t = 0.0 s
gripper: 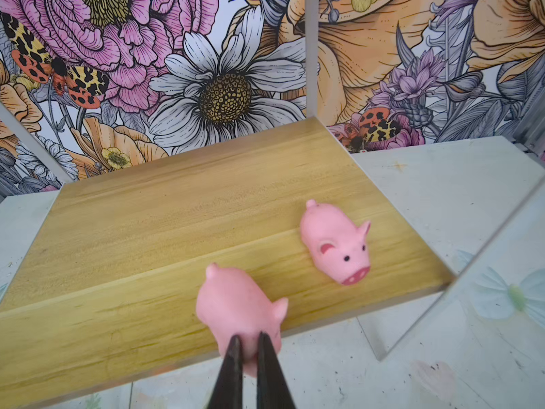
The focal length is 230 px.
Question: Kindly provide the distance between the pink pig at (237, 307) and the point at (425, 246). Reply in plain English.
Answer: It's about 4.8 inches.

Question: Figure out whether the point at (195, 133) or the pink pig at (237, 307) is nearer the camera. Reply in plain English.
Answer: It looks like the pink pig at (237, 307) is nearer.

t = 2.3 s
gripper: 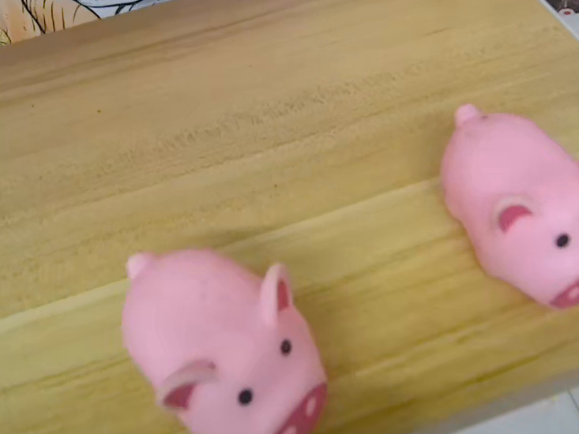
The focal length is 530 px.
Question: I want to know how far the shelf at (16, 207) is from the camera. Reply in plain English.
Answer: The depth is 7.1 inches.

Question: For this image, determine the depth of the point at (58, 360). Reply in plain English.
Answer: It's about 5.7 inches away.

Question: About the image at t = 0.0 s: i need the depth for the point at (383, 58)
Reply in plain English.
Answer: The point at (383, 58) sits about 16.0 inches away.

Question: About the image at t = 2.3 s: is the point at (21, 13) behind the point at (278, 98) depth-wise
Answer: yes

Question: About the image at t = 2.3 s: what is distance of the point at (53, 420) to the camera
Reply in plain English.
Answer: Around 5.3 inches.

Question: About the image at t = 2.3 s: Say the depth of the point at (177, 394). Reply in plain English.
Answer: Somewhere near 4.0 inches.

